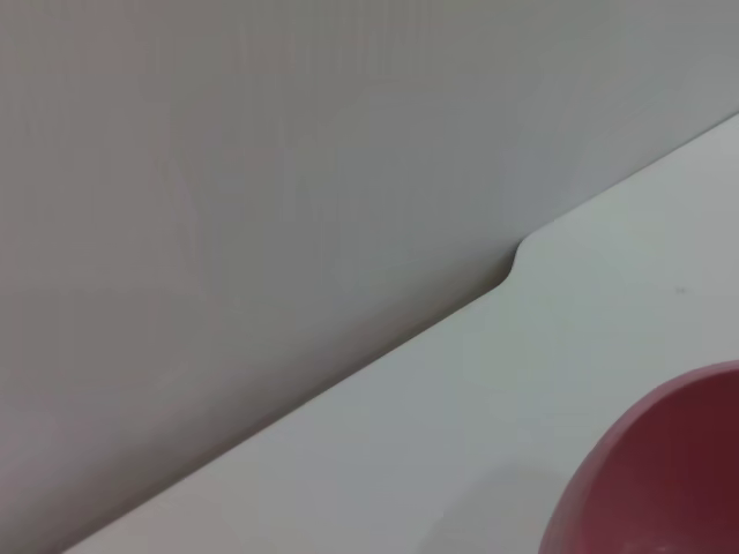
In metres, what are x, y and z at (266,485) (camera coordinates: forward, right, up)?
(0.359, -0.049, -0.104)

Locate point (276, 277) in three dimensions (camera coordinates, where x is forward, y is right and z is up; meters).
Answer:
(0.351, -0.043, 0.001)

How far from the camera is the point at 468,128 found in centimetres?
38.3

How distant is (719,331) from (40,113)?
1.272ft

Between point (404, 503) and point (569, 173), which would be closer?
point (404, 503)

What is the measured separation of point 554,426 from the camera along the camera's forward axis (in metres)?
0.382

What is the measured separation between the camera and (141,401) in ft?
1.115

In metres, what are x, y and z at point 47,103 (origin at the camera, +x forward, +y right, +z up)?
(0.239, -0.106, 0.060)

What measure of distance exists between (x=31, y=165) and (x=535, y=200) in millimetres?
323

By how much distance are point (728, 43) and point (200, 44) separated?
436 mm

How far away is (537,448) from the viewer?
1.219 feet

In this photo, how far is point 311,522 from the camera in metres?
0.343

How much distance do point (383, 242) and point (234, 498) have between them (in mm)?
155

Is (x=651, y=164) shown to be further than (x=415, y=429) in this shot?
Yes

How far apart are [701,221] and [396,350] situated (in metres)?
0.257

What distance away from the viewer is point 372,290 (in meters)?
0.410

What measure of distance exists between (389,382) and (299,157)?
0.152 m

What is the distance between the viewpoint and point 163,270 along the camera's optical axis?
0.997ft

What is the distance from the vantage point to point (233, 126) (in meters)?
0.288

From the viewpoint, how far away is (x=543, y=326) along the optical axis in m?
0.438
